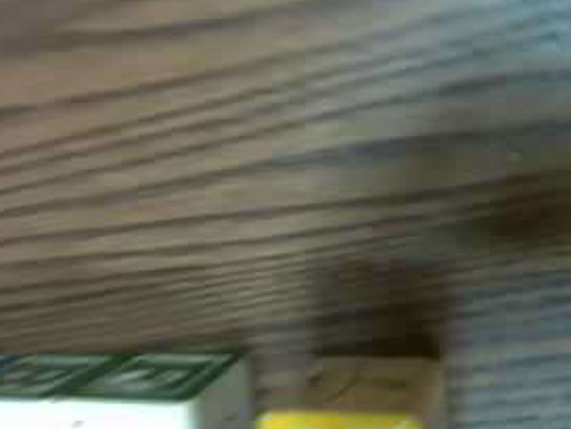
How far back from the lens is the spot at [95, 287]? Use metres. 0.167 metres.
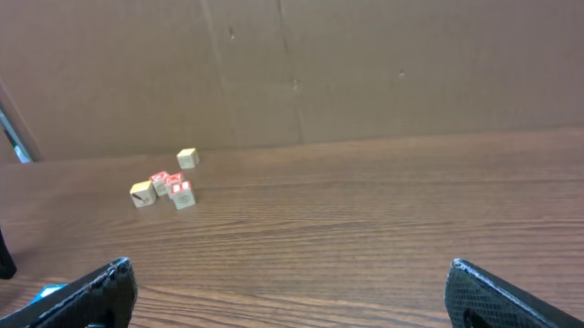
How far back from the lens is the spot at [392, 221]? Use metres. 0.390 metres.
